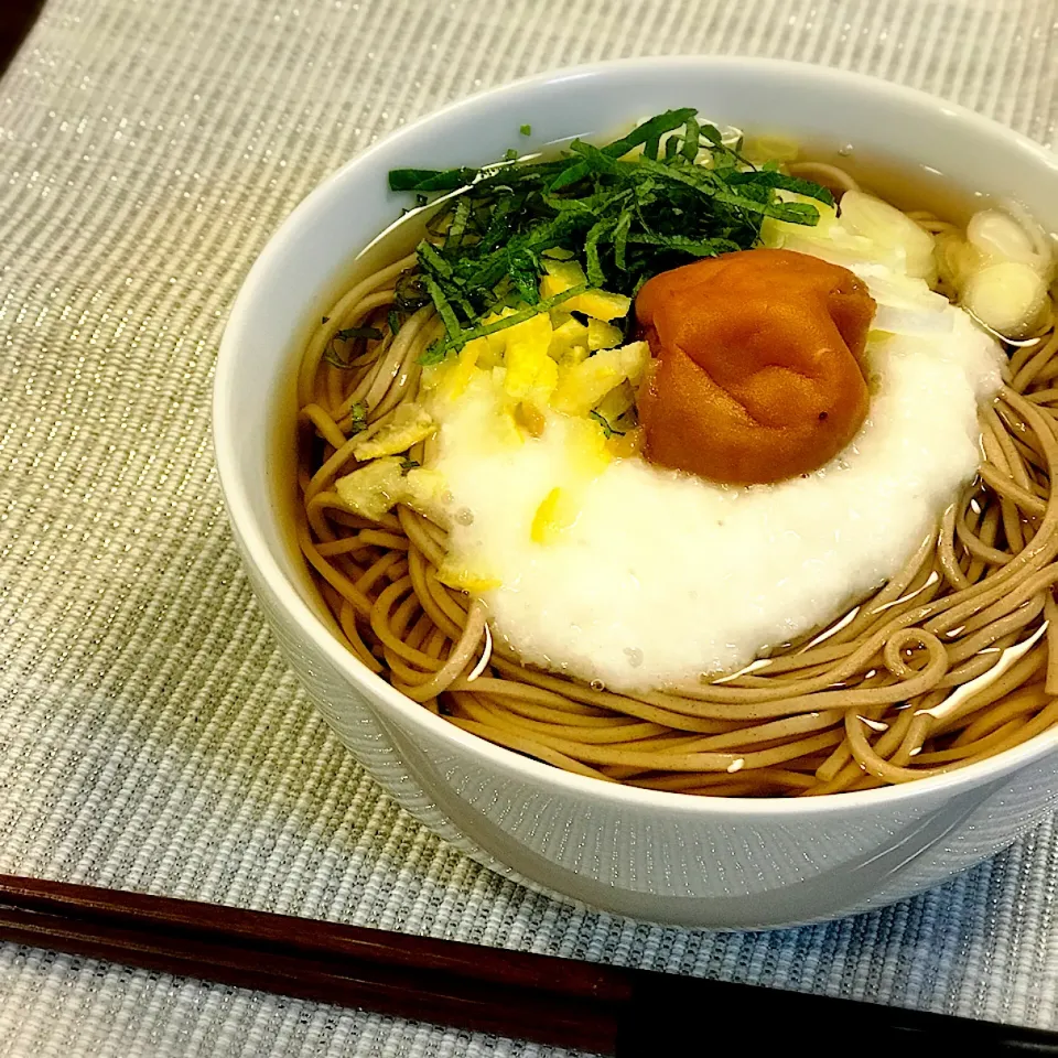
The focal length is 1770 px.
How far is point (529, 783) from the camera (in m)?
0.224
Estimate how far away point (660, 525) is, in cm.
26.5
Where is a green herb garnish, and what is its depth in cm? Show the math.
Pixel: (587, 220)
Edges: (399, 280), (822, 187)
Apparent span = sqrt((822 - 399)**2 + (280 - 187)**2) = 433 px
Physical span ~ 7.2 cm
Depth = focal length * physical span / apparent span = 1770 * 7.2 / 433 = 29.4 cm
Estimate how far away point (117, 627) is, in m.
0.302
